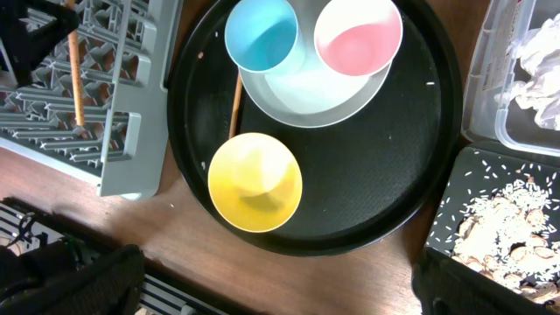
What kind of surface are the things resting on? A brown wooden surface
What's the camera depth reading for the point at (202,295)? Around 43.5 cm.
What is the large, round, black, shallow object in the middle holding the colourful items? Tray
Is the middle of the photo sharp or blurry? Fairly sharp
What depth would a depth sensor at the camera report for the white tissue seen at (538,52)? Around 26.8 cm.
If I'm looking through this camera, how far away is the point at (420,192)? Around 32.6 cm.
